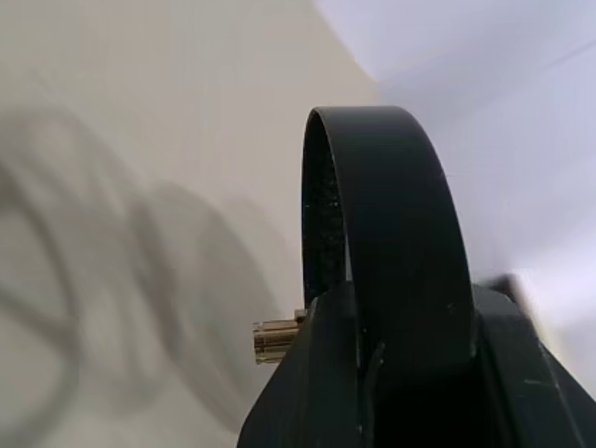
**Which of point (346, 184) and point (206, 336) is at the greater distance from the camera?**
Point (206, 336).

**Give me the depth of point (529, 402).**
59 mm.

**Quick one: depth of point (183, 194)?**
232 mm.

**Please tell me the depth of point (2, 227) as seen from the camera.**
148 mm.

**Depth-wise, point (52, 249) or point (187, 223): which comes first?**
Point (52, 249).

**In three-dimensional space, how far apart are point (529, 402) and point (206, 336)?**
157 mm.

